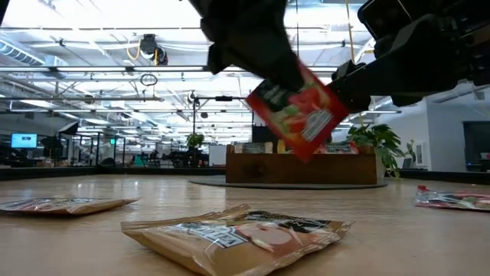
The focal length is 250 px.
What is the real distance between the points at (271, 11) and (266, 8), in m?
0.008
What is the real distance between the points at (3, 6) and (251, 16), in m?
0.406
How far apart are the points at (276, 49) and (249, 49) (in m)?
0.023
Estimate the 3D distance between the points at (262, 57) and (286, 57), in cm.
2.2
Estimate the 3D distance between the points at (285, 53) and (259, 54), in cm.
2.4
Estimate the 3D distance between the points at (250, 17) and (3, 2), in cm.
40.5
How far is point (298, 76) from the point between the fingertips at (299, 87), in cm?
1.0
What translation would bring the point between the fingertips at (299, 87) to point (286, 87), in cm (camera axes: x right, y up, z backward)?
-1.1, 0.0, -0.2
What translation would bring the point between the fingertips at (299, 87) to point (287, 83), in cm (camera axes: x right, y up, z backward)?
-1.1, 0.3, 0.3
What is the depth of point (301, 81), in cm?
21.4
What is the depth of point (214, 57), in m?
0.268
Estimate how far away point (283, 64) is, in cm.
20.8
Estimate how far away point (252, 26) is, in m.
0.203
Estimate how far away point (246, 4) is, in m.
0.183
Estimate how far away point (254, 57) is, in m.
0.205
